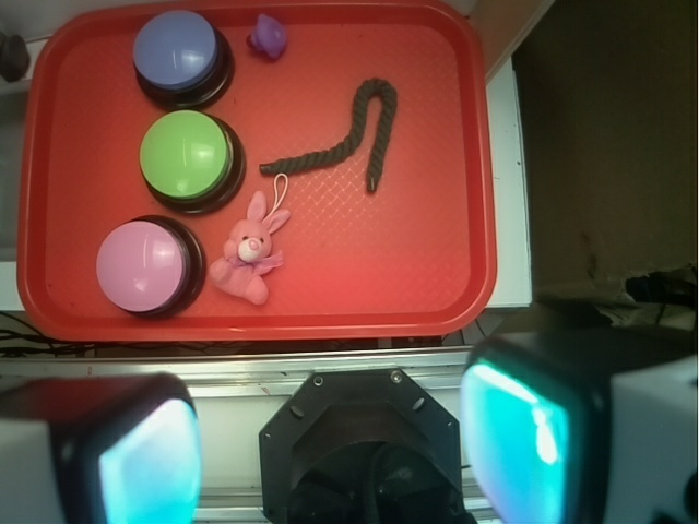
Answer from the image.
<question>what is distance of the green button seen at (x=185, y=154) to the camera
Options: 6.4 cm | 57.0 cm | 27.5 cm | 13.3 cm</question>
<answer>27.5 cm</answer>
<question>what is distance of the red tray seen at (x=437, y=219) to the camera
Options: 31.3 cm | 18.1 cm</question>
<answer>31.3 cm</answer>
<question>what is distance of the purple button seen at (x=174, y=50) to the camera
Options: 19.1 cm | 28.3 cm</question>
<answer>28.3 cm</answer>
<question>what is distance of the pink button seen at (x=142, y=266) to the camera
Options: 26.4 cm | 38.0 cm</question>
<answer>26.4 cm</answer>
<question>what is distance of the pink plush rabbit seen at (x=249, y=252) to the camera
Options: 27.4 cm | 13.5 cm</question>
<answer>27.4 cm</answer>
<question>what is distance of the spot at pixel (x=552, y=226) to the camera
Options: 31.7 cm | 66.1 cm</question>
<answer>31.7 cm</answer>
